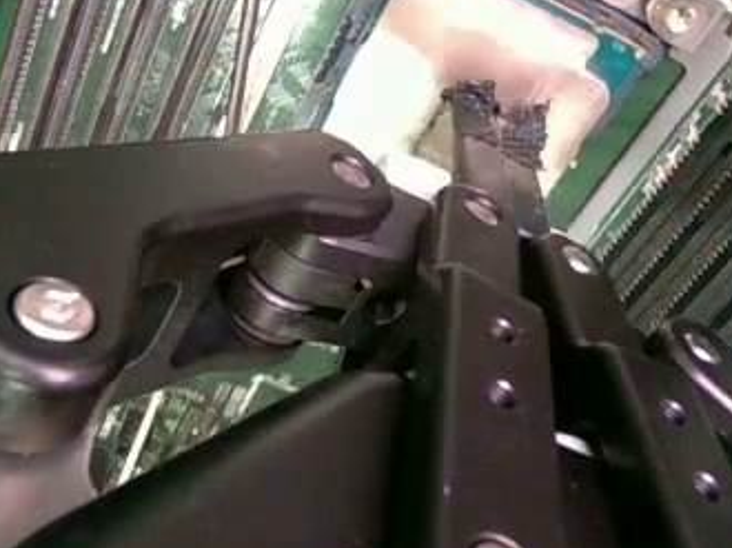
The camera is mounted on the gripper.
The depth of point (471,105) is 15 centimeters.
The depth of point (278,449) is 7 centimeters.
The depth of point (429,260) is 11 centimeters.
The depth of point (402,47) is 15 centimeters.
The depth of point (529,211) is 13 centimeters.
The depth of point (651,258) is 18 centimeters.
